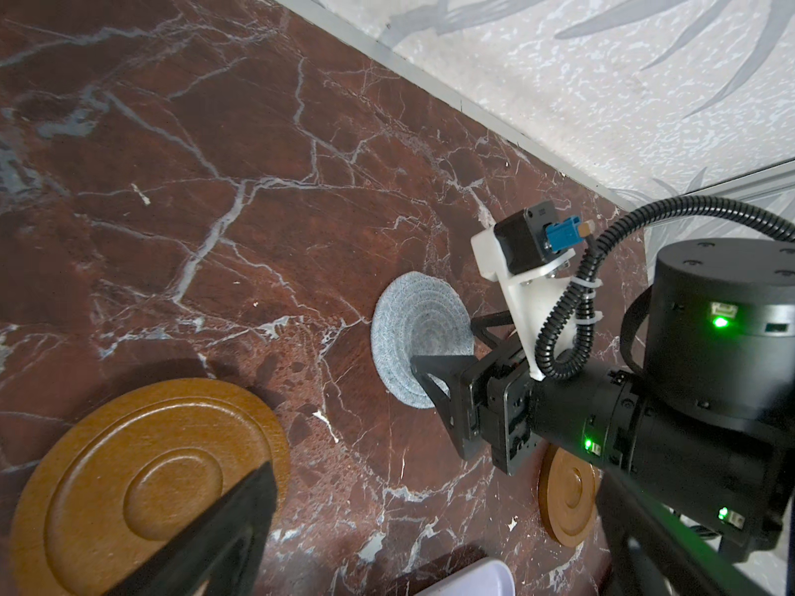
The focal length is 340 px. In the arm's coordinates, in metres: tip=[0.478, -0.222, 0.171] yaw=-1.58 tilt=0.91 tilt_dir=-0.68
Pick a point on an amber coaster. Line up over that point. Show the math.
Amber coaster: at (150, 490)
Spot straight below the gripper: (283, 426)
Error right in the image ~ -0.060 m
Error up in the image ~ -0.025 m
Image right, in the arm's axes = (cos(yaw), sin(yaw)) = (cos(-1.58), sin(-1.58)) = (-0.009, -1.000)
Image up, in the arm's axes = (-sin(yaw), cos(yaw)) = (1.000, -0.009)
Move = error right * image right + error up * image up = -0.060 * (-0.009, -1.000) + (-0.025) * (1.000, -0.009) = (-0.024, 0.060) m
Target = tip + move = (0.478, -0.222) + (-0.024, 0.060) = (0.454, -0.162) m
Distance to move = sqrt((-0.024)**2 + 0.060**2) = 0.065 m
Lined up before moving (within 0.02 m)? 0.065 >= 0.02, so no
